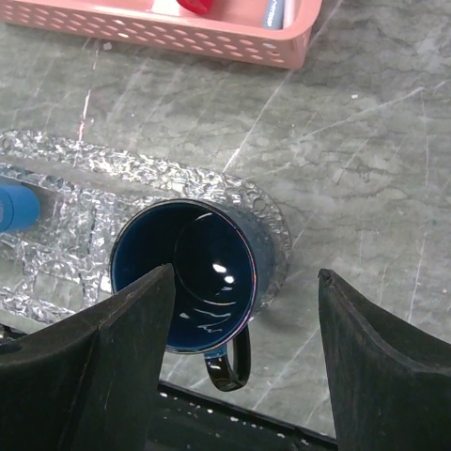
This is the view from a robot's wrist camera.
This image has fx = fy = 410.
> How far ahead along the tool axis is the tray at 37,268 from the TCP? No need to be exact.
Around 11 cm forward.
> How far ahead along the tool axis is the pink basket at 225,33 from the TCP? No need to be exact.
Around 15 cm forward.
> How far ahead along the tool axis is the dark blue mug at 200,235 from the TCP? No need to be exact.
Around 11 cm forward.
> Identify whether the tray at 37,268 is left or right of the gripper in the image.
Left.
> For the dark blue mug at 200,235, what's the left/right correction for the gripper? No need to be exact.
Looks like 4 cm to the left.
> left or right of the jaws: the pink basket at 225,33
For the pink basket at 225,33, it's left.
